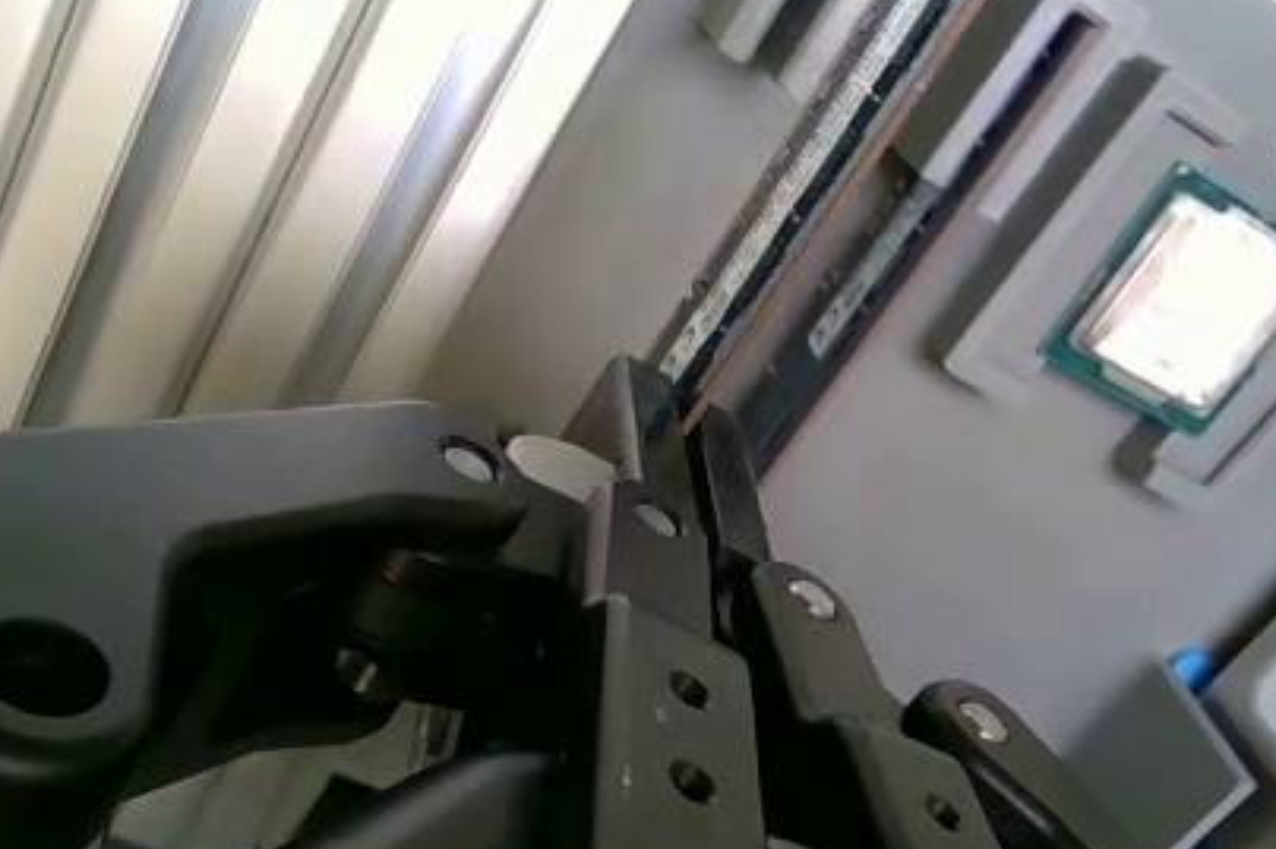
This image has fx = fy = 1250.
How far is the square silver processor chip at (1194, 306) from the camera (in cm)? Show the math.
Physical size ≈ 3.2 cm
Edge pixels: (1134, 387), (1257, 223)
Size in the image = sqrt((1257 - 1134)^2 + (387 - 223)^2) = 205 px
Distance from the camera = focal length * physical size / size in the image = 1250 * 3.2 / 205 = 19.5 cm
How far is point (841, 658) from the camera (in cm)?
12.0
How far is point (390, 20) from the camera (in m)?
0.193
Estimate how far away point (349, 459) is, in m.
0.102
